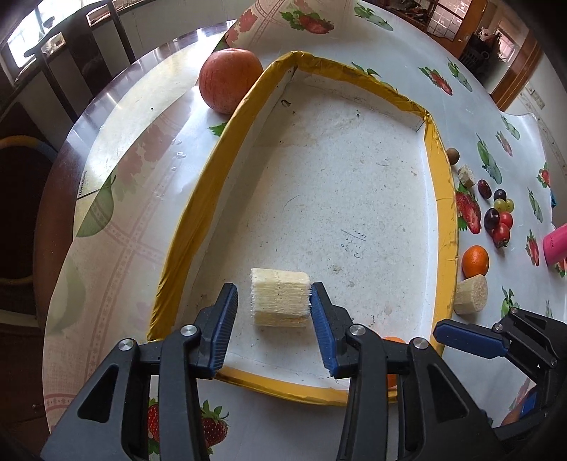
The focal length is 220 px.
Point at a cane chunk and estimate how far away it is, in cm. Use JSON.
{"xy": [279, 297], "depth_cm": 11.5}
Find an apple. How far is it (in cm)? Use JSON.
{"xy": [230, 80], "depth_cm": 15.9}
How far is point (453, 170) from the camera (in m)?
0.207
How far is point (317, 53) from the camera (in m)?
0.231
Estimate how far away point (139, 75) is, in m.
0.295
